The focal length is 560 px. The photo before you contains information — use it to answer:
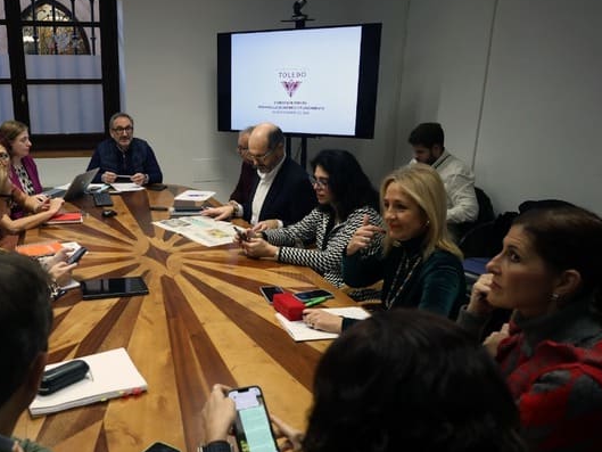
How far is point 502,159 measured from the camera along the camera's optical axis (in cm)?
436

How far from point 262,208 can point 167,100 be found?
2.58m

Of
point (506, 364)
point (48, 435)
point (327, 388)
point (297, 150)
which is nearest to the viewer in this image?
point (327, 388)

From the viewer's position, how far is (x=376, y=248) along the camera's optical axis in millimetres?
2415

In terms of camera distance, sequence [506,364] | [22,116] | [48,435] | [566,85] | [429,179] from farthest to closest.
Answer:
1. [22,116]
2. [566,85]
3. [429,179]
4. [506,364]
5. [48,435]

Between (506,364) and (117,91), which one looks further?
(117,91)

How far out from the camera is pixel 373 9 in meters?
5.82

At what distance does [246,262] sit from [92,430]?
1398 millimetres

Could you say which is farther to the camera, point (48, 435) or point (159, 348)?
point (159, 348)

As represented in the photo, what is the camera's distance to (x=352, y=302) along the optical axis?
86.3 inches

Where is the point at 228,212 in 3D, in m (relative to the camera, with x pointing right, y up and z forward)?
(-0.46, 0.08, 3.47)

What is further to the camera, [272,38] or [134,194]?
[272,38]

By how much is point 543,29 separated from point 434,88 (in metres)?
1.12

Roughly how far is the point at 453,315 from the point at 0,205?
6.18ft

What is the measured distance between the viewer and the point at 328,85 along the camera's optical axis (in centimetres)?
508

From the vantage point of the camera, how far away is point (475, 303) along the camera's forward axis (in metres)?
1.93

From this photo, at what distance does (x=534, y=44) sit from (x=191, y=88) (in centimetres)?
301

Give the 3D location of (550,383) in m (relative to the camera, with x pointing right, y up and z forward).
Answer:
(0.46, -0.30, 1.15)

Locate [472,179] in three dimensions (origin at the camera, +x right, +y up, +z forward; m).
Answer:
(1.19, 0.32, 4.35)

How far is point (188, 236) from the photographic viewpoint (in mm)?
2943

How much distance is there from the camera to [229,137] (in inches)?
234

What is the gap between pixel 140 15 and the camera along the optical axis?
207 inches

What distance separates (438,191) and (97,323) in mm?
1293
